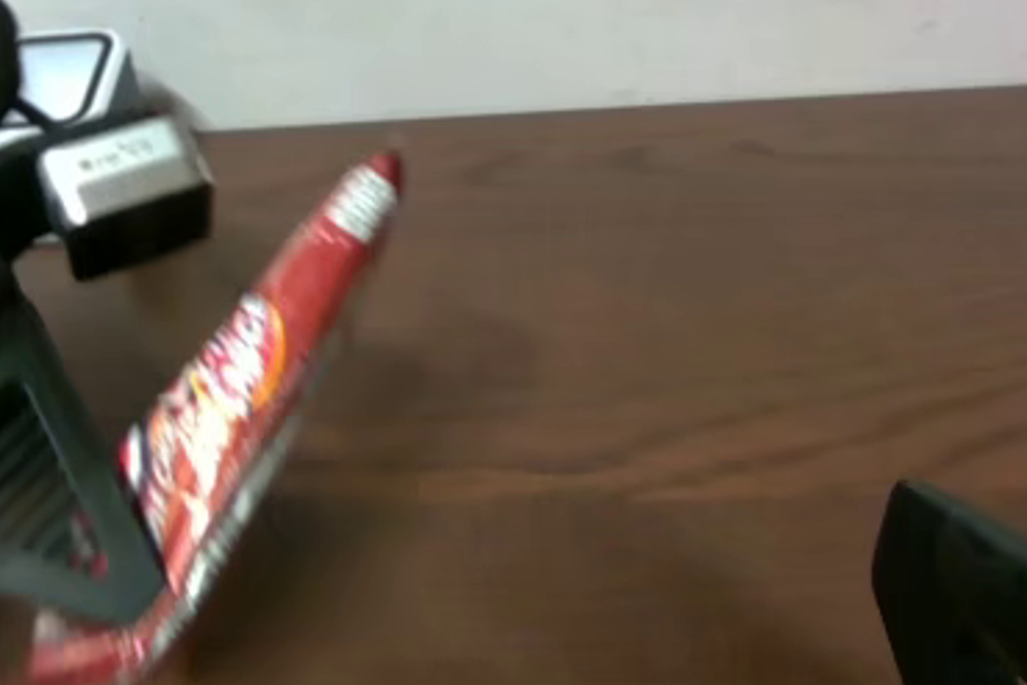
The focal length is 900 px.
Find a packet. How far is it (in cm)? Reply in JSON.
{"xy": [228, 431], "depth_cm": 21.9}
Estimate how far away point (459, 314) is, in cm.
41.2
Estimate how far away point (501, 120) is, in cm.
59.2
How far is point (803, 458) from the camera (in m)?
0.318
